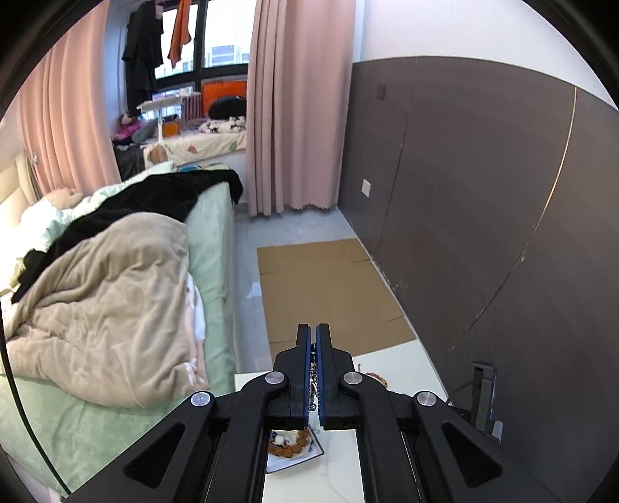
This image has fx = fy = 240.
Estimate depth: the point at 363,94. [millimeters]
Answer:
The depth is 1164 millimetres.
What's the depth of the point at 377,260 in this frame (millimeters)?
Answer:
Roughly 1394 millimetres from the viewpoint.
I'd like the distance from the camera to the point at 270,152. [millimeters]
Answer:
1390 millimetres, roughly.
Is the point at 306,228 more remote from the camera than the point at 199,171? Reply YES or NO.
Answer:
YES.
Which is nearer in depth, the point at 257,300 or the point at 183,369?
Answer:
That's the point at 183,369.
